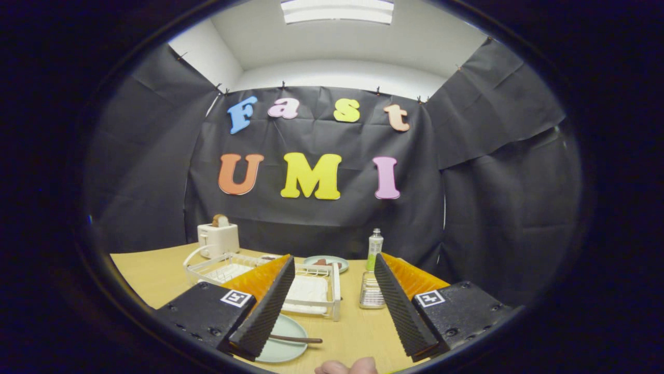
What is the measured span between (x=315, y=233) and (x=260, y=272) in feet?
2.640

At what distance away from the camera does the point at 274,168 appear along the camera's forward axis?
3.100ft

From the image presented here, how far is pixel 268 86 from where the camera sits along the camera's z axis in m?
1.043

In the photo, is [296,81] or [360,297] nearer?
[360,297]

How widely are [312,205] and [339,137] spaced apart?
1.732 ft

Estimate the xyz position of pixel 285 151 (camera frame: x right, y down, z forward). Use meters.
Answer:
(-0.316, -0.279, 0.972)

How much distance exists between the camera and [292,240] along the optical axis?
0.862m

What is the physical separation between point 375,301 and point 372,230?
63.0cm

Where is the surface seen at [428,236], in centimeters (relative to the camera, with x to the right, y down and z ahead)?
(58.0, 32.8, 91.2)

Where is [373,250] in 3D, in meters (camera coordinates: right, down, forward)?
(0.142, 0.265, 0.607)

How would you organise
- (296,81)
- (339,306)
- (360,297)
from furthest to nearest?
(296,81)
(360,297)
(339,306)

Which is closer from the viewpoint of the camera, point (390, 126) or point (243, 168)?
point (243, 168)

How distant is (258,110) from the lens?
97.9 centimetres

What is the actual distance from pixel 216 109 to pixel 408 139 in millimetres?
1488

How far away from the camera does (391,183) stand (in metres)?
0.988

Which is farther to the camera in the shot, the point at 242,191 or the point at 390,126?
the point at 390,126

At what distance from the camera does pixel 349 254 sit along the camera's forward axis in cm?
87.5

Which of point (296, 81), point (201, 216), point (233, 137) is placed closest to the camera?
point (201, 216)

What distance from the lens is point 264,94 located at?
100.6cm

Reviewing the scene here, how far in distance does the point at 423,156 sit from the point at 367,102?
26.07 inches

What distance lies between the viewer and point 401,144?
3.461ft

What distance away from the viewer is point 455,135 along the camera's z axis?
2.759 feet

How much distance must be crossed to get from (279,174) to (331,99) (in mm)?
769
